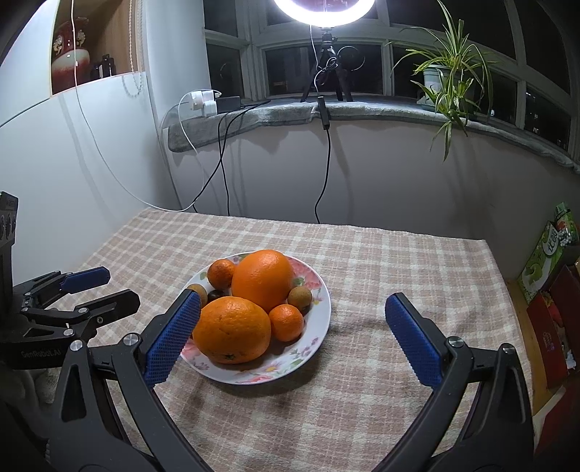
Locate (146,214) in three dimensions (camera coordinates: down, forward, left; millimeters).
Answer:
(-40, 492, 376)

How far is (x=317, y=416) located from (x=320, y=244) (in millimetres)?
249

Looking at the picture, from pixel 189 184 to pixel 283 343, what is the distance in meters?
0.570

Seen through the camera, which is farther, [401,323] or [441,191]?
[441,191]

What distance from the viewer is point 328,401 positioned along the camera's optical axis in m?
0.156

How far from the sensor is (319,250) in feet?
1.103

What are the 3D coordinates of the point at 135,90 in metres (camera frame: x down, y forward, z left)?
(-0.380, 0.409, 0.429)

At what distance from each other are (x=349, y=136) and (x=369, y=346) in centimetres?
38.7

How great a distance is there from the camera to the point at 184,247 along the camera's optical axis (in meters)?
0.370

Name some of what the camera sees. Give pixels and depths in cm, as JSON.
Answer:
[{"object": "floral plate", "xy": [319, 287], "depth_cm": 24.0}, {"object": "small tangerine", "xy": [221, 273], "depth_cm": 24.4}, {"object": "potted spider plant", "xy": [450, 80], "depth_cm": 23.2}, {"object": "pink-and-cream checked cloth", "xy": [381, 261], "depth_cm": 30.1}, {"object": "tripod", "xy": [327, 46], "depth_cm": 40.2}]

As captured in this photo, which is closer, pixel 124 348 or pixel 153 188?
pixel 124 348

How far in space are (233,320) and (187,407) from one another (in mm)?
120

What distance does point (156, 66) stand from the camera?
0.433 meters

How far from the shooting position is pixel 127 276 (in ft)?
1.029

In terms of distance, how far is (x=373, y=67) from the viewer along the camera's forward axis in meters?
0.877

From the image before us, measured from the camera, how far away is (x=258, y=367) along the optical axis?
0.175 meters

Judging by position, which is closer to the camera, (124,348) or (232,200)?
(124,348)

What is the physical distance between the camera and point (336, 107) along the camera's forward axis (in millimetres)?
390
